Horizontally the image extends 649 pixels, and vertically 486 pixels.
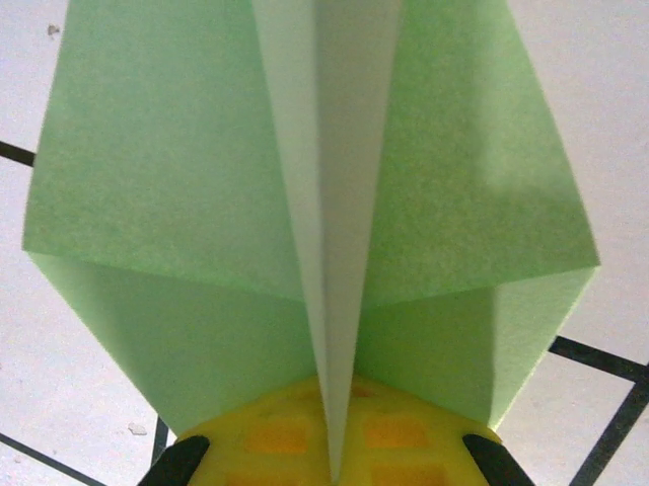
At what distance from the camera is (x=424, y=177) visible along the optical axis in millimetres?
60

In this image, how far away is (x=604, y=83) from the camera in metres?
0.066

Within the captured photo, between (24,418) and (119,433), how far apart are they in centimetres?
3.7

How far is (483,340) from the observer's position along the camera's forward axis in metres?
0.065

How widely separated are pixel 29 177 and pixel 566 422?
0.457 ft

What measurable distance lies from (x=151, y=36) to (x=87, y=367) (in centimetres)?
9.5

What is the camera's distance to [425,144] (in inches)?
2.40

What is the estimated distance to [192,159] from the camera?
0.203ft

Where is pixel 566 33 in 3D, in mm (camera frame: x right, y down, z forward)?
(40, -35, 65)

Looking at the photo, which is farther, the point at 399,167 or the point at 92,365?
the point at 92,365

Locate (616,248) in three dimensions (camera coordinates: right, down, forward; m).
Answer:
(0.053, 0.000, 0.072)

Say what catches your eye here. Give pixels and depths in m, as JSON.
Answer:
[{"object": "paper plane", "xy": [162, 172], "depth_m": 0.062}]

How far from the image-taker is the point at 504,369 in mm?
69

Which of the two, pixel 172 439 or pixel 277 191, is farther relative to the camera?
pixel 172 439

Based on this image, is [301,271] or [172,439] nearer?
[301,271]

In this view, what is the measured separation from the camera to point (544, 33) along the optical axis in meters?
0.066

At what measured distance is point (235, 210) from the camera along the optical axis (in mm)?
61
